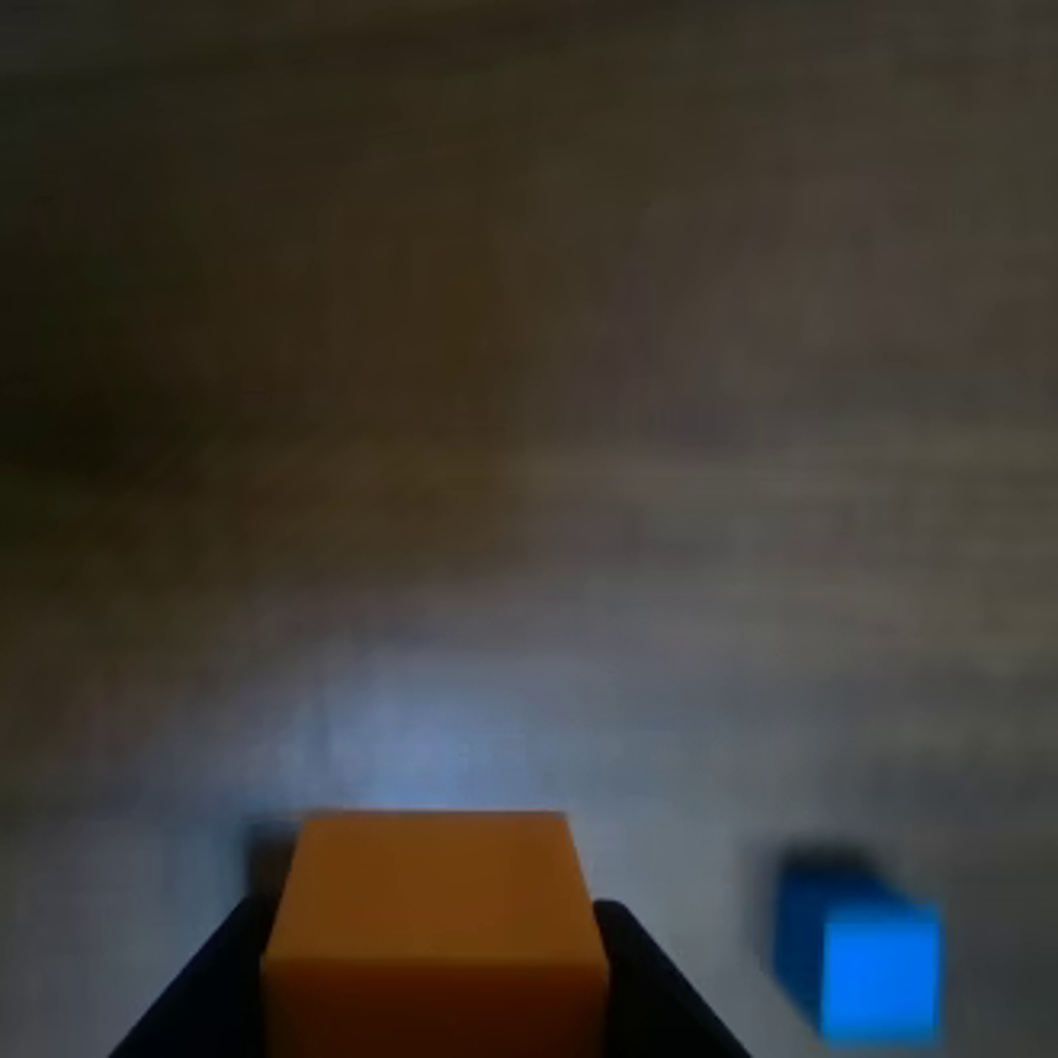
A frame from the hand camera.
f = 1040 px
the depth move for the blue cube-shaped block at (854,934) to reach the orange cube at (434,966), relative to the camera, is closer
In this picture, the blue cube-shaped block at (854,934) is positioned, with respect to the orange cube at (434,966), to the right.
